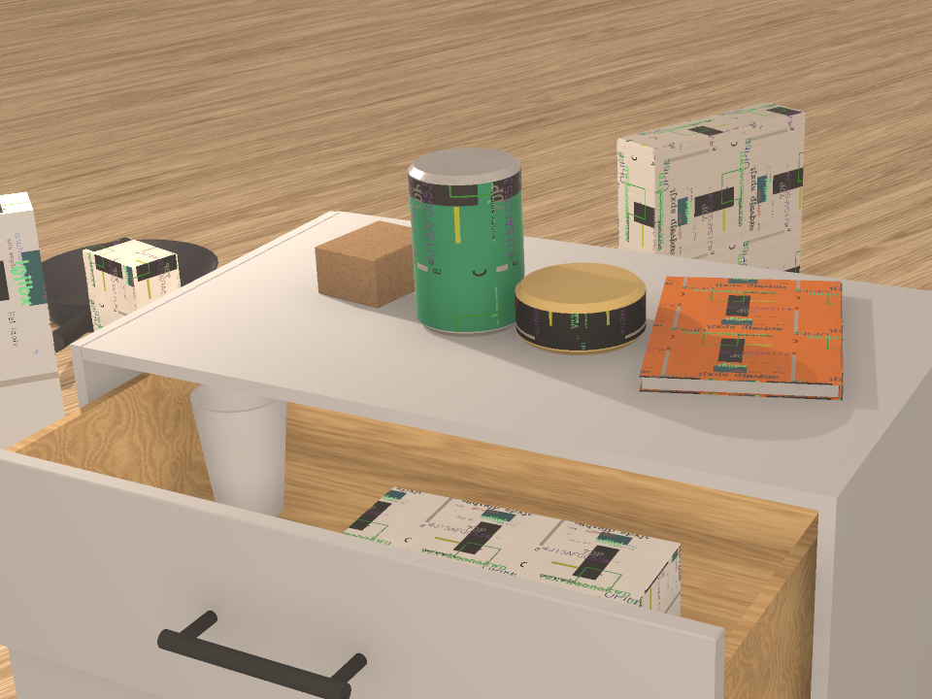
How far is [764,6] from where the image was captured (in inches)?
142.45

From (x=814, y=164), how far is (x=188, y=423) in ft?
4.99

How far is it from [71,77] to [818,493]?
2.69 metres

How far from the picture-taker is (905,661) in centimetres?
105.1

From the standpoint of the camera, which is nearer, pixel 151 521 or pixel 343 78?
pixel 151 521

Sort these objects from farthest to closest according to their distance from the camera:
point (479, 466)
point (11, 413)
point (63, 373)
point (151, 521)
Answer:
point (63, 373) → point (11, 413) → point (479, 466) → point (151, 521)

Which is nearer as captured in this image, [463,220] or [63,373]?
[463,220]

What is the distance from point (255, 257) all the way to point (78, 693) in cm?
36.2

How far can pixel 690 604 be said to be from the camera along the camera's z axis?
1.02 metres

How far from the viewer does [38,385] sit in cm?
145.4

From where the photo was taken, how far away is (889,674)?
1016 millimetres

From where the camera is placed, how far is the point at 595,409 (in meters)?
0.95

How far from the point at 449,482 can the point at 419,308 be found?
0.17 m

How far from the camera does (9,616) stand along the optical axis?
1002mm

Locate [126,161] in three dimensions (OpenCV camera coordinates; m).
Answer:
(-0.557, -0.308, 2.655)

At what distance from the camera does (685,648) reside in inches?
29.60

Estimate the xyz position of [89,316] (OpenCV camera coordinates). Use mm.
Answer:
(-430, -37, 1851)
